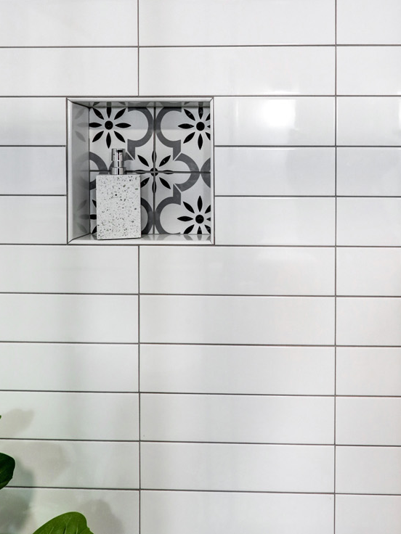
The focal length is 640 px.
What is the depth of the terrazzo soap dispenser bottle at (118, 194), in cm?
144.0
